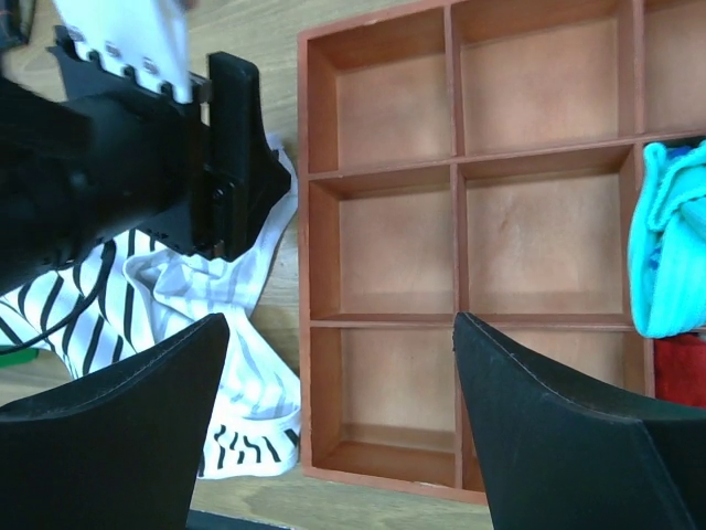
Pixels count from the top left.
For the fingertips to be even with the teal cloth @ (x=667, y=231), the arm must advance 0.040 metres.
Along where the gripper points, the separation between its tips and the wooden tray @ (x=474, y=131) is 0.149 metres.
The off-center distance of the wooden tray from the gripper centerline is 0.079 metres right.
